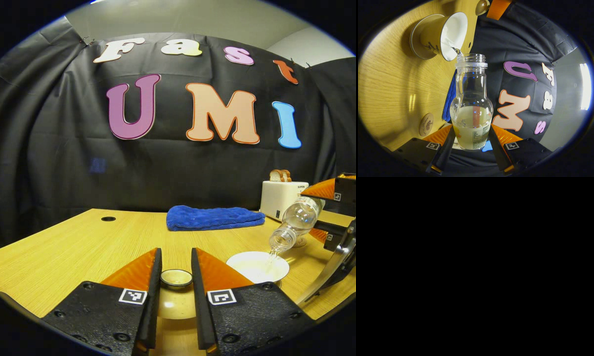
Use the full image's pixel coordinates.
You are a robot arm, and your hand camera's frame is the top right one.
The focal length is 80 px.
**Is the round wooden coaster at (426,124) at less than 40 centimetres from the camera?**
Yes

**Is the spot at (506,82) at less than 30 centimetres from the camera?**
No

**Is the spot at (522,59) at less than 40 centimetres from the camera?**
No

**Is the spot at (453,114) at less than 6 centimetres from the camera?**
No

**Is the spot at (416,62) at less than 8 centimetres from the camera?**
No

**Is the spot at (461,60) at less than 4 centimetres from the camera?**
No

